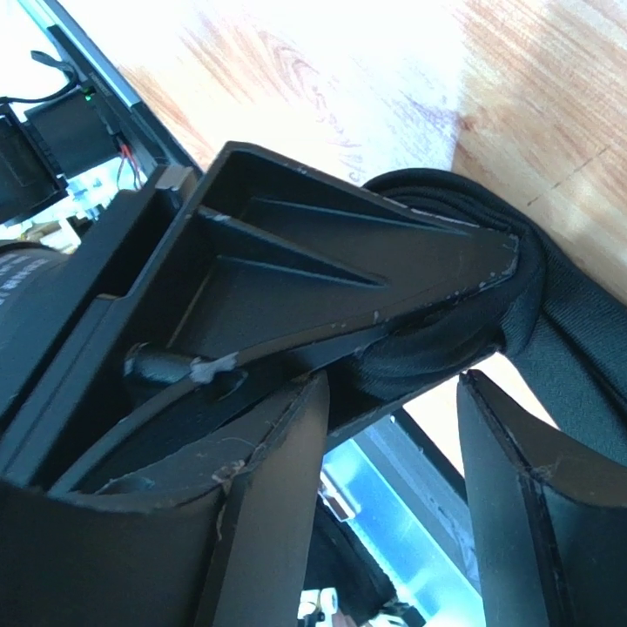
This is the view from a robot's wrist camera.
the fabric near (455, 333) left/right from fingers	17 mm to the right
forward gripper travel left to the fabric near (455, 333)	6 mm
